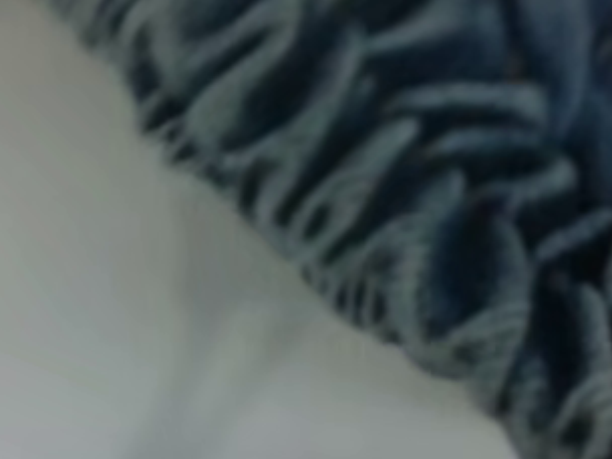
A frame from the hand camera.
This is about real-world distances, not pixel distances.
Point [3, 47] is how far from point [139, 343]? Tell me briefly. Going straight from point [139, 343] to point [3, 47] covers 6.2 cm.
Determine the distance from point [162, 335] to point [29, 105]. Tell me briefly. Straight-line distance, point [162, 335] to point [29, 105]: 5.2 cm.
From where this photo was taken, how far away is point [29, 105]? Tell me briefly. The z-distance from the camera to point [29, 105] is 21.6 cm.
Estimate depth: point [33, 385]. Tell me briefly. The distance from the camera to point [33, 385] is 22.8 cm.
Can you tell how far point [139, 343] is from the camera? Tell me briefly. Point [139, 343] has a depth from the camera of 23.6 cm.
